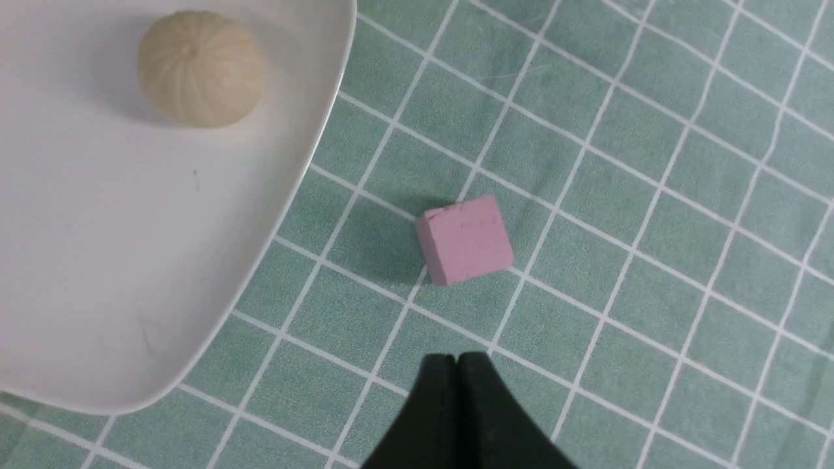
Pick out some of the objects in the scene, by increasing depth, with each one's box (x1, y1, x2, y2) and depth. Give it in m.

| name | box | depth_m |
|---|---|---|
| beige round vegetable | [138, 11, 267, 128] | 0.247 |
| pink cube | [416, 196, 514, 286] | 0.267 |
| white plate | [0, 0, 356, 414] | 0.274 |

